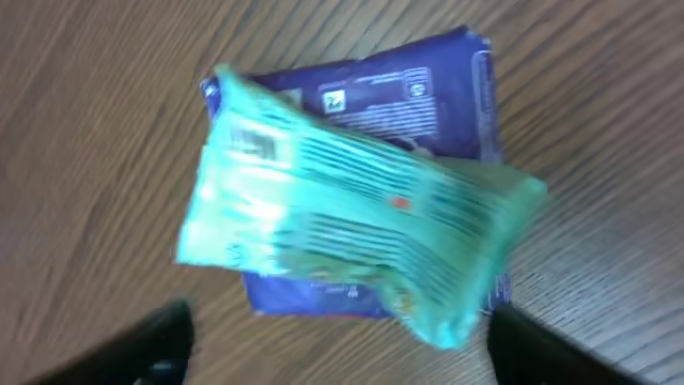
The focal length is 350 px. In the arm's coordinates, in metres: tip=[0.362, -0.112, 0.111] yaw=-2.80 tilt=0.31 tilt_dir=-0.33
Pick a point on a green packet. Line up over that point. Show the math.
Green packet: pixel (322, 206)
Going straight down, the gripper lands at: (368, 251)
Offset right in the image ≈ -0.019 m
Offset up in the image ≈ 0.018 m
Image right, in the arm's axes = (cos(yaw), sin(yaw)) = (cos(-2.80), sin(-2.80)) = (-0.942, -0.335)
Image up, in the arm's axes = (-sin(yaw), cos(yaw)) = (0.335, -0.942)
Move = offset right · image right + offset up · image up = -0.019 · (-0.942, -0.335) + 0.018 · (0.335, -0.942) = (0.024, -0.011) m
New position = tip + move = (0.362, -0.112) + (0.024, -0.011) = (0.386, -0.123) m
Length of the move = √(0.024² + (-0.011)²) = 0.026 m
Lined up before moving (within 0.02 m)? 0.026 ≥ 0.02, so no
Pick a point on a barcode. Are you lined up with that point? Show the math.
Barcode: pixel (252, 143)
Going straight down, the gripper lands at: (368, 251)
Offset right in the image ≈ -0.045 m
Offset up in the image ≈ 0.043 m
Image right, in the arm's axes = (cos(yaw), sin(yaw)) = (cos(-2.80), sin(-2.80)) = (-0.942, -0.335)
Image up, in the arm's axes = (-sin(yaw), cos(yaw)) = (0.335, -0.942)
Move = offset right · image right + offset up · image up = -0.045 · (-0.942, -0.335) + 0.043 · (0.335, -0.942) = (0.057, -0.025) m
New position = tip + move = (0.362, -0.112) + (0.057, -0.025) = (0.419, -0.137) m
Length of the move = √(0.057² + (-0.025)²) = 0.062 m
Lined up (within 0.02 m)? 0.062 ≥ 0.02, so no
